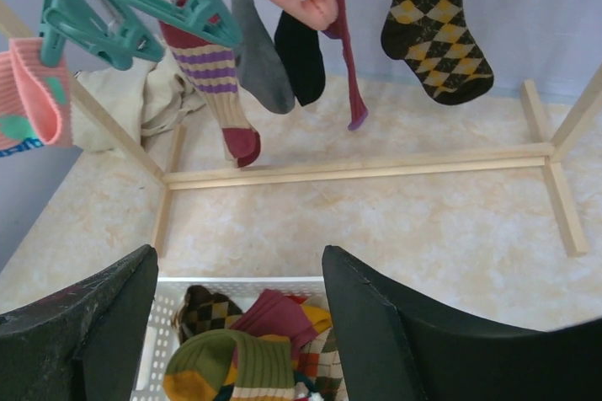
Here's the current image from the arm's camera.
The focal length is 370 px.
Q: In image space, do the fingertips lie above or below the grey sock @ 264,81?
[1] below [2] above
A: 1
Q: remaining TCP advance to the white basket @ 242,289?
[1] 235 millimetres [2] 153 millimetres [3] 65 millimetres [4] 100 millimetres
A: 2
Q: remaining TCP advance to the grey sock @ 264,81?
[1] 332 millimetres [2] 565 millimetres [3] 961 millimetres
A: 1
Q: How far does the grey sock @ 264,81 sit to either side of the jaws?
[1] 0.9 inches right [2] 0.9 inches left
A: 1
